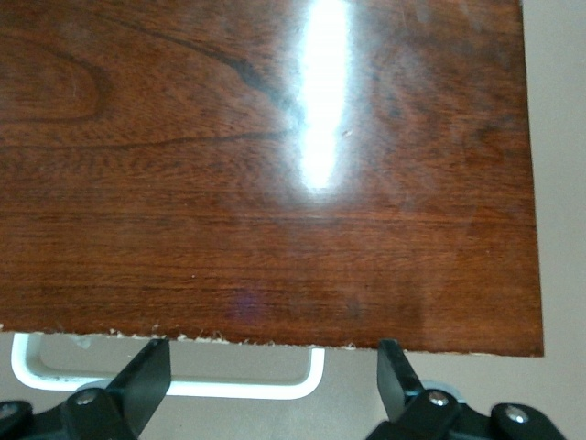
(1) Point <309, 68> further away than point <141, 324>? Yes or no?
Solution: Yes
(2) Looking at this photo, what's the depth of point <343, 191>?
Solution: Roughly 159 mm.
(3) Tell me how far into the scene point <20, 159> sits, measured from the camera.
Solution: Somewhere near 149 mm.
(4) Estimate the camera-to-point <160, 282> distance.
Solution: Around 145 mm.
